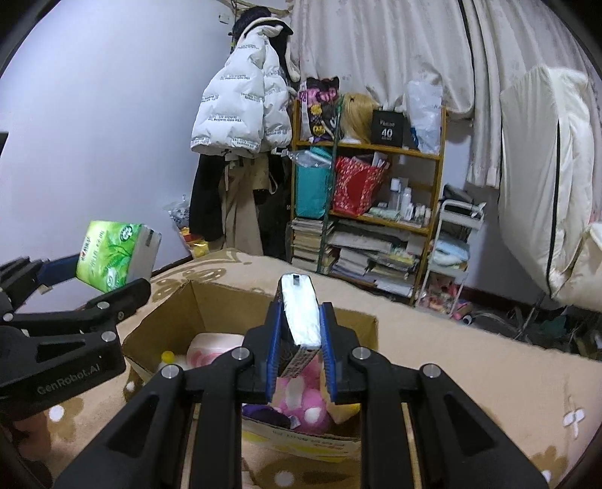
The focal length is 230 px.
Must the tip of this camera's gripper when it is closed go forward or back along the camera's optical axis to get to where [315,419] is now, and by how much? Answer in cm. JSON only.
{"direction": "forward", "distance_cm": 4.6}

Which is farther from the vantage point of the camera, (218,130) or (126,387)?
(218,130)

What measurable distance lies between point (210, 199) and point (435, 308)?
120.3 centimetres

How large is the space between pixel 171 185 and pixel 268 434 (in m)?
1.296

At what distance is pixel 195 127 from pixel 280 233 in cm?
71.5

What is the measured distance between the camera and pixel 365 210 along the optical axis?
1.026 m

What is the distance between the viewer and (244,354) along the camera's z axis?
0.075 meters

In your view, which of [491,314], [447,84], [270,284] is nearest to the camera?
[270,284]

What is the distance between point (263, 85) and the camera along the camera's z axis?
814 millimetres

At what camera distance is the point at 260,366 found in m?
0.072

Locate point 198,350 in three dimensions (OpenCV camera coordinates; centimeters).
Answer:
(-11.8, 11.7, 23.4)

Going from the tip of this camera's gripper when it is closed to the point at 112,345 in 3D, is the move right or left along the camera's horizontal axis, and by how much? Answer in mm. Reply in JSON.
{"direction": "left", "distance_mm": 79}

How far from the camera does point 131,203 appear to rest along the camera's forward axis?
95.0cm

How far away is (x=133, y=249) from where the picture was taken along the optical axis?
0.400 ft

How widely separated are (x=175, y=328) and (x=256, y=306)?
115mm

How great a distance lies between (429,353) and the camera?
314 mm

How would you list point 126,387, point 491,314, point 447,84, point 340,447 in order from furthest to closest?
1. point 491,314
2. point 447,84
3. point 126,387
4. point 340,447

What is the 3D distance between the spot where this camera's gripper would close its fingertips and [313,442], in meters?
0.112

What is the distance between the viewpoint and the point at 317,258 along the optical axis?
1143 millimetres

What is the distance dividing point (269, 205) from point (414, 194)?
2.528 ft

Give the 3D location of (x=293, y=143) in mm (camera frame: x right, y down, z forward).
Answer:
(-32, -503, 1026)

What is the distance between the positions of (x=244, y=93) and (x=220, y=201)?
21.54 inches

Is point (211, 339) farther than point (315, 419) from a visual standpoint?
Yes

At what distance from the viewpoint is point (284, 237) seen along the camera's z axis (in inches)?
50.31

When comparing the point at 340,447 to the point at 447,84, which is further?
the point at 447,84

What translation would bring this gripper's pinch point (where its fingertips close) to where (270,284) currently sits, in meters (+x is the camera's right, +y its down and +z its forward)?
(-0.066, 0.039, 0.372)

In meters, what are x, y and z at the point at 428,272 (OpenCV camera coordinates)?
(0.562, 0.099, 0.909)
